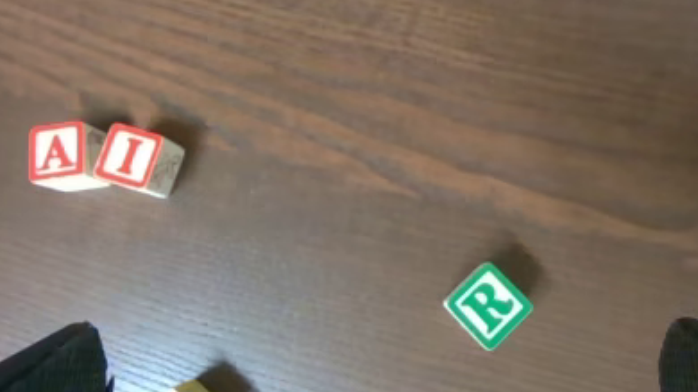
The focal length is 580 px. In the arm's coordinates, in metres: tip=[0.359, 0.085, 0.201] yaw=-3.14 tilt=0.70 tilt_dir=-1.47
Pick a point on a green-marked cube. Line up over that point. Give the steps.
Green-marked cube: pixel (489, 306)
Going straight down, the gripper lands at: (407, 331)
Gap right in the image ≈ 0.038 m
Gap up in the image ≈ 0.013 m
Image right, in the arm's axes = (cos(yaw), sin(yaw)) = (cos(-3.14), sin(-3.14)) = (-1.000, -0.002)
Image up, in the arm's axes = (-sin(yaw), cos(yaw)) = (0.002, -1.000)
Move = gap right * image right + gap up * image up = 0.038 * (-1.000, -0.002) + 0.013 * (0.002, -1.000) = (-0.038, -0.013) m
Goal = tip + move = (0.359, 0.085) + (-0.038, -0.013) = (0.321, 0.072) m
Length of the move = sqrt((-0.038)^2 + (-0.013)^2) = 0.040 m
Lined up before the move (within 0.02 m)? 0.040 >= 0.02, so no
